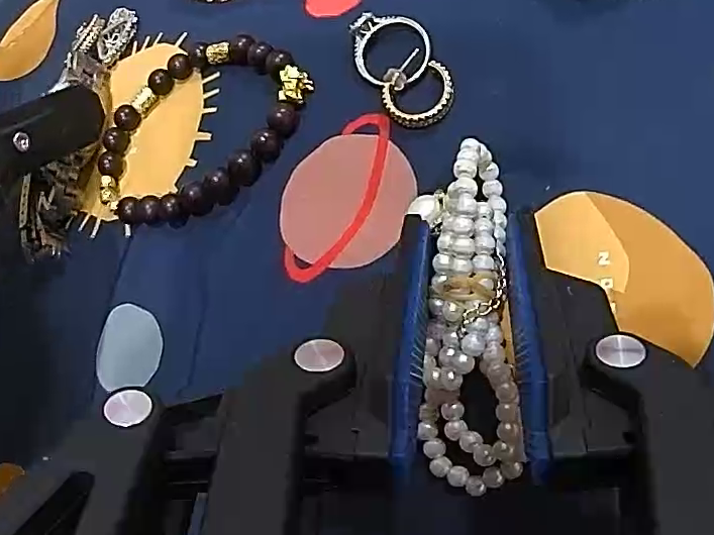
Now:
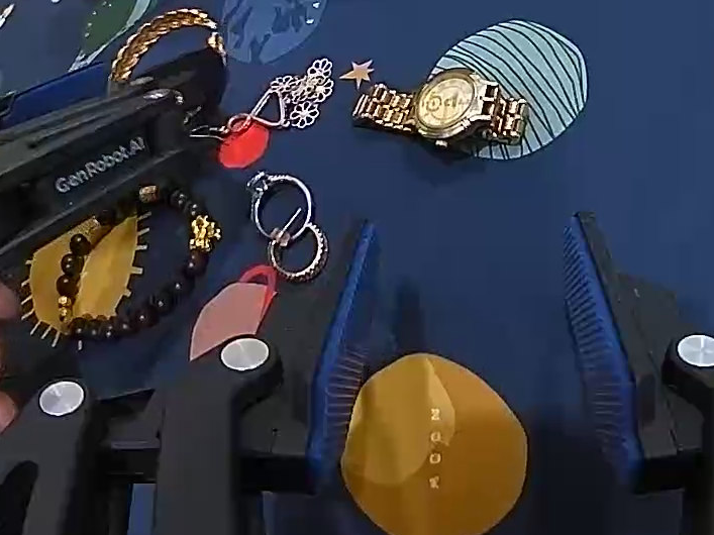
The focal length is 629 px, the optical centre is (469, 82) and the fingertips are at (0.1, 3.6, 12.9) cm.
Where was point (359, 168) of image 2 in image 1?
[479, 10]
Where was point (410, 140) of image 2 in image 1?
out of view
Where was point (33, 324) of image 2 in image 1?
[67, 215]
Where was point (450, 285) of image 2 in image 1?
[604, 120]
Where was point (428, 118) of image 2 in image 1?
out of view
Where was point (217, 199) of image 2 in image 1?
[306, 52]
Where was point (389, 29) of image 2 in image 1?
out of view
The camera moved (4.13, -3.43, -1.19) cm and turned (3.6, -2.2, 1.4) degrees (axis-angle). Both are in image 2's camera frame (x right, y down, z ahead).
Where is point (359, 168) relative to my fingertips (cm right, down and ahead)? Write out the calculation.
In image 1: (479, 10)
Lens distortion: small
Corrected for the turn = (479, 10) rotated by (-3.6, 2.2, -1.4) degrees = (502, 49)
Parallax in x = 502 - 359 = 143 px
Pixels from centre = 502 - 469 = 33 px
Depth = (focal length · move right - pixels from centre · move ahead) / parallax = (629 · 4.13 - 33 · (-1.19)) / 143 = (2597.77 - (-39.27)) / 143 = 2637.04 / 143 = 18.4 cm
Right of the camera = (x - centre x) · depth / focal length = (359 - 469) · 18.4 / 629 = -3.2 cm
Down from the camera = (y - centre y) · depth / focal length = (168 - 82) · 18.4 / 629 = 2.5 cm
From the fingertips = (right, down, depth) - fingertips = (-3.2, 2.5, 18.4) - (0.1, 3.6, 12.9) = (-3.3, -1.1, 5.5) cm
Between the fingers? no
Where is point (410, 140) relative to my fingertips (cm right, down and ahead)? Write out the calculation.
In image 1: out of view, so can't triangulate
Estimated depth ≈ 18.1 cm
Right of the camera = (x - centre x) · depth / focal length = (410 - 469) · 18.1 / 629 = -1.7 cm
Down from the camera = (y - centre y) · depth / focal length = (140 - 82) · 18.1 / 629 = 1.7 cm
From the fingertips = (right, down, depth) - fingertips = (-1.7, 1.7, 18.1) - (0.1, 3.6, 12.9) = (-1.8, -1.9, 5.2) cm
Between the fingers? no
